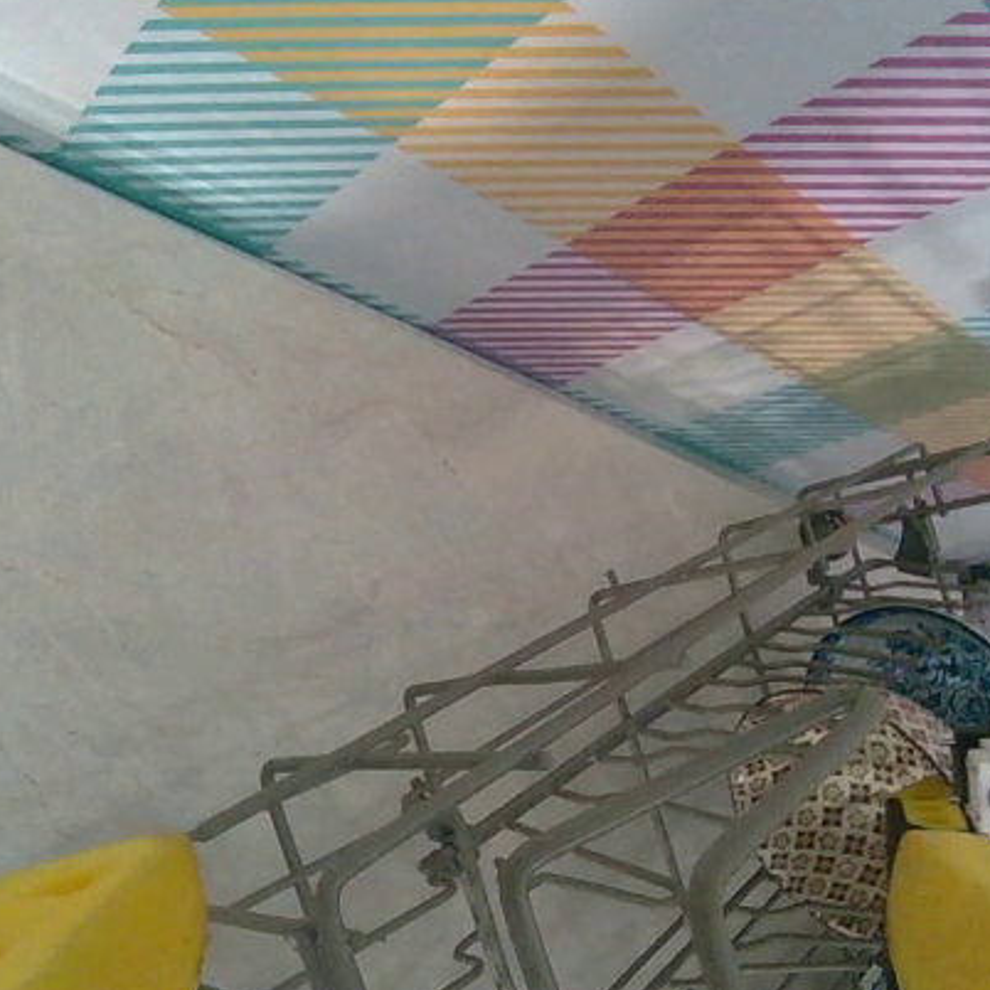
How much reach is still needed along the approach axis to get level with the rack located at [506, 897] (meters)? 0.042 m.
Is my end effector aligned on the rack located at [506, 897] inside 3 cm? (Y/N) N.
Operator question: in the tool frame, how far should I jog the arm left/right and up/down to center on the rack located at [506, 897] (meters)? Left: 0.006 m, down: 0.047 m.
